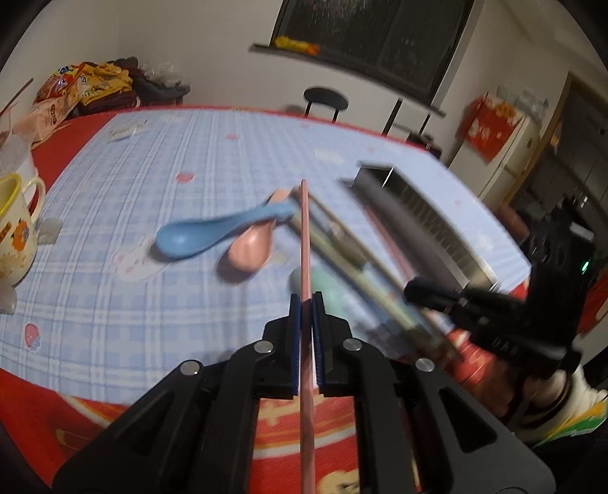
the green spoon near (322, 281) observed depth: 223 millimeters
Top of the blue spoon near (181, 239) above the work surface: 24 millimeters
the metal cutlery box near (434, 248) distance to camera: 262 millimeters
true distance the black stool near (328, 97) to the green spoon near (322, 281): 1172 millimeters
